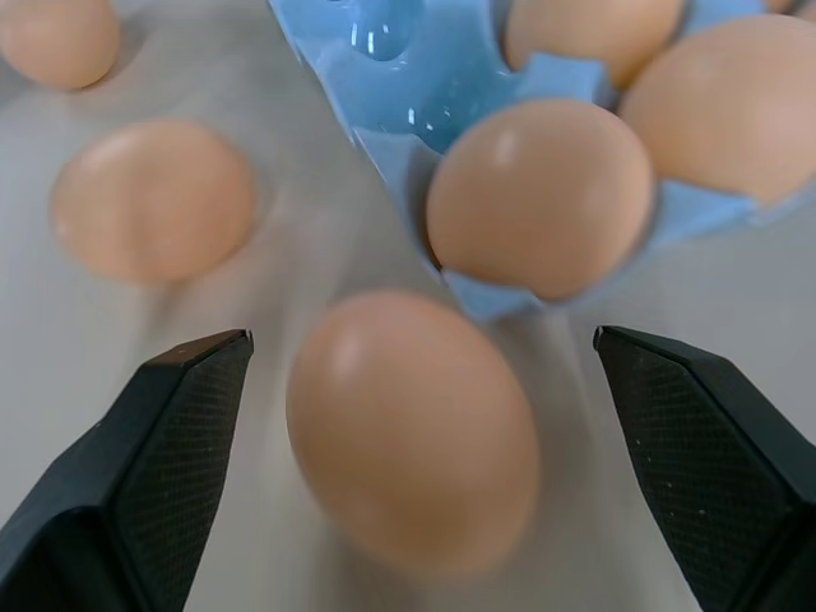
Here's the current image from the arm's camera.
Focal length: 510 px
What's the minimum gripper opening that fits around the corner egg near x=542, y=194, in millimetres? About 39 mm
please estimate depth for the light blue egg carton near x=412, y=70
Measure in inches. About 5.3 in
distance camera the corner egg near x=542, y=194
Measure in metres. About 0.084 m
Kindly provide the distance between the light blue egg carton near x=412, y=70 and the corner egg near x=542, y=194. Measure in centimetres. About 7.2 cm
